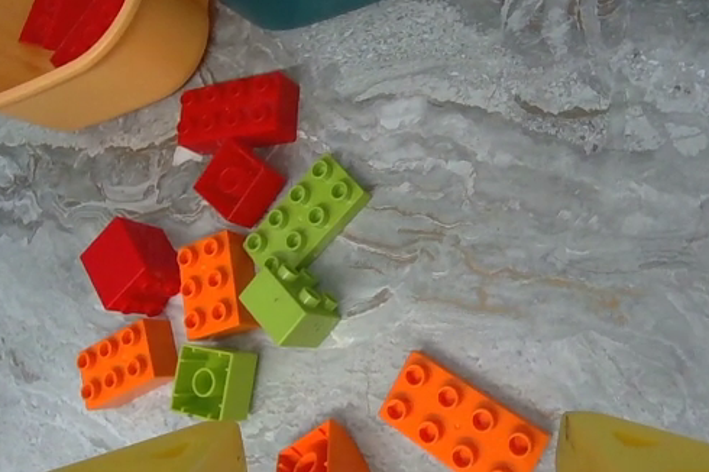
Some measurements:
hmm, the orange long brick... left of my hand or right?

right

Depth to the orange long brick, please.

approximately 220 millimetres

